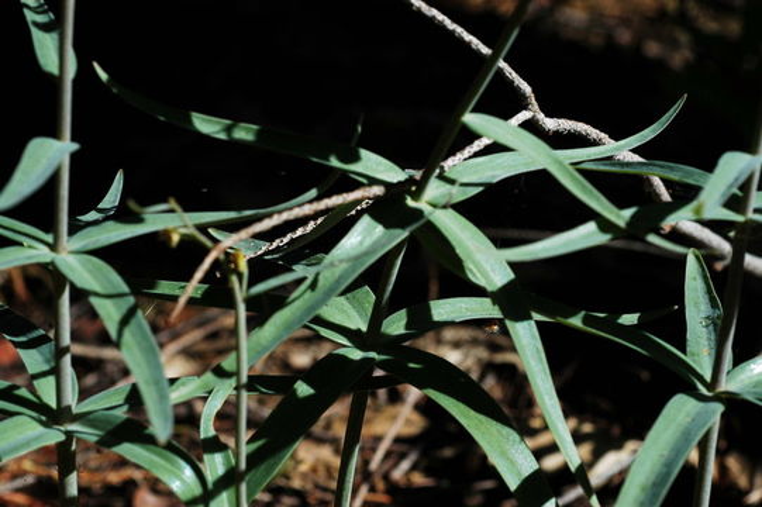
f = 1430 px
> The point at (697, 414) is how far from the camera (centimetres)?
Roughly 42.9 centimetres.
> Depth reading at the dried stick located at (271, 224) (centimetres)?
Roughly 39.7 centimetres.
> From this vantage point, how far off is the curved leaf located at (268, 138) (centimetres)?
Roughly 41.9 centimetres.
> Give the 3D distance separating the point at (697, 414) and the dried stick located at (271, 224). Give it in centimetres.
Roughly 14.2 centimetres.
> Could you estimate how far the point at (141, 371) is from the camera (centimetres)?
Roughly 38.6 centimetres.
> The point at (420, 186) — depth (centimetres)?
Roughly 43.0 centimetres.
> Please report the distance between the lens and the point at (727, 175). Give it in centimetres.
Roughly 39.1 centimetres.
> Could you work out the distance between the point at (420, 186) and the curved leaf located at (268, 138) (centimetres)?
Roughly 4.8 centimetres.
